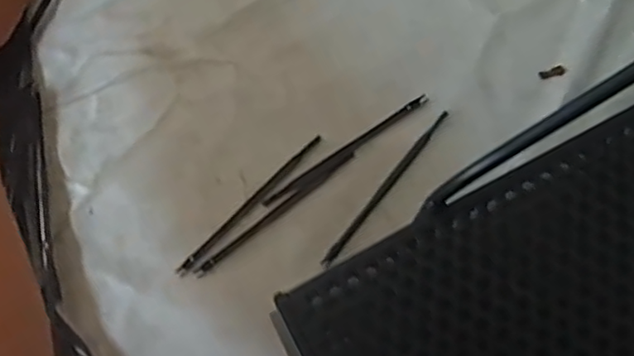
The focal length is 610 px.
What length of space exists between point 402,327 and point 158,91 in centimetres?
24.8

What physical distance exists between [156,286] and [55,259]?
7.4 centimetres

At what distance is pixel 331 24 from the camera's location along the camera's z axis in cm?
43.3

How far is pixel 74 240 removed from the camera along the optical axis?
421 mm

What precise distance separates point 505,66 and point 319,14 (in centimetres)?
13.6

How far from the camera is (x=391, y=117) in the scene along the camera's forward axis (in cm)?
42.4

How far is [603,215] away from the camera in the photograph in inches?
12.49

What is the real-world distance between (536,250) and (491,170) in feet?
0.158

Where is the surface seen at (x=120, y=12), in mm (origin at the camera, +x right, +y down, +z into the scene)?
(-147, -124, 455)

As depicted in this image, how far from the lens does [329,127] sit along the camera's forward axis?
423mm

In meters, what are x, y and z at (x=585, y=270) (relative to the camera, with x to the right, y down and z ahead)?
(0.139, 0.048, 0.314)

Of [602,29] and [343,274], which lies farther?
[602,29]

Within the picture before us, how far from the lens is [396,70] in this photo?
1.399 ft

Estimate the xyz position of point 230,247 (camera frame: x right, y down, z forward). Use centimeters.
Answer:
(-5.9, 4.7, 41.5)

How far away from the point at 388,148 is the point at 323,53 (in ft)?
0.272

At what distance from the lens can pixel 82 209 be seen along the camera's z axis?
1.394 ft

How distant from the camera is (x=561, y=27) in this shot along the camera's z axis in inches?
16.86

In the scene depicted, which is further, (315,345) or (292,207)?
(292,207)

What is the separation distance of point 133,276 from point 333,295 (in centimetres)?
16.2

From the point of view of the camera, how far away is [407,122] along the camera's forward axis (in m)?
0.420
